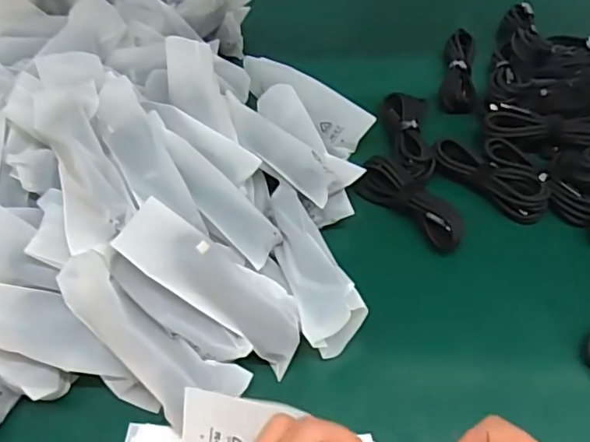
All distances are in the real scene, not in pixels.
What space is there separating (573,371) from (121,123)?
378 mm

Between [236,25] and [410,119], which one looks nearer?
[410,119]

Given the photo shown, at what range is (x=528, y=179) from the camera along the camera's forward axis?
46.8 centimetres

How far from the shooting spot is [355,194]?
0.497m

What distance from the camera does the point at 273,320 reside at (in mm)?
395

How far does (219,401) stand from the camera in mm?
349

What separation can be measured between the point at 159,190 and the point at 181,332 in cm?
10.6

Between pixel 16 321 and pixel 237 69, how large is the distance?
312 mm

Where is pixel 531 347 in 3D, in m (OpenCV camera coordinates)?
(0.170, 0.091, 0.399)

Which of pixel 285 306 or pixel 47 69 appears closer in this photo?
pixel 285 306

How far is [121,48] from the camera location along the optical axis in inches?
20.80

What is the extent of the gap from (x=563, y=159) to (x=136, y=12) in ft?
1.442

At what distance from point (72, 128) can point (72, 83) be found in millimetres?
85

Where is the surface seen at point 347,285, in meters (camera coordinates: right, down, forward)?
(0.039, 0.048, 0.417)

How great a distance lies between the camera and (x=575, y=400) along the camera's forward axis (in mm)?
376

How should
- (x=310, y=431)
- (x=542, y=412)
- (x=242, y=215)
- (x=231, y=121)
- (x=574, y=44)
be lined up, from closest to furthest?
(x=310, y=431)
(x=542, y=412)
(x=242, y=215)
(x=231, y=121)
(x=574, y=44)

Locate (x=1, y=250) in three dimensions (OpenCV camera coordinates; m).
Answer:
(-0.207, 0.021, 0.392)

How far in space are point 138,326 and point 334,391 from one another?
14.8cm

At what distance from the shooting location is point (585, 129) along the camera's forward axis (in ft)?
1.558

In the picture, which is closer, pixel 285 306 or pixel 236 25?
pixel 285 306

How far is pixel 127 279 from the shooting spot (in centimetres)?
38.3

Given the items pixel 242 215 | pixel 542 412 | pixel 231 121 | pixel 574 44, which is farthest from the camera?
pixel 574 44

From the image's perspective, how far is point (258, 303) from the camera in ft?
1.292
